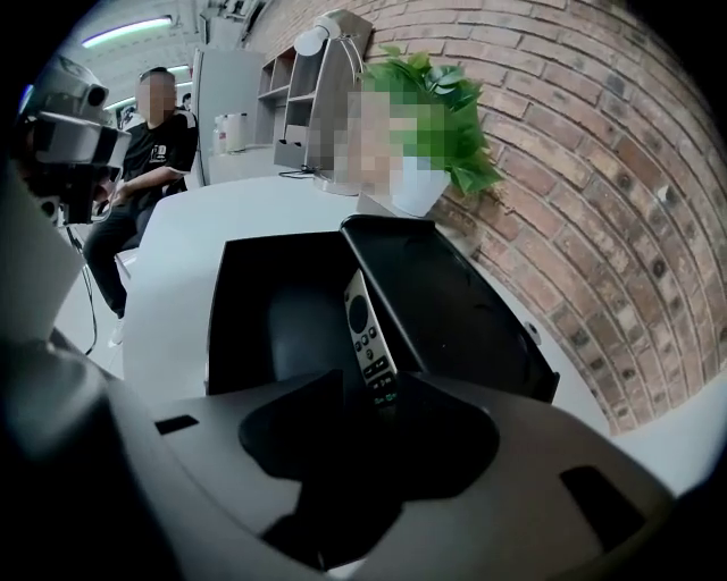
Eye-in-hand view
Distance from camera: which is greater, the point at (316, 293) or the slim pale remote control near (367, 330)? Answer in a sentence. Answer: Of the two, the point at (316, 293) and the slim pale remote control near (367, 330), the farther is the point at (316, 293).
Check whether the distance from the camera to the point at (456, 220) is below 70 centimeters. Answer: Yes
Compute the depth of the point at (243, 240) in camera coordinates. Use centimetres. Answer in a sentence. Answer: The camera sees the point at (243, 240) at a depth of 13.7 centimeters.
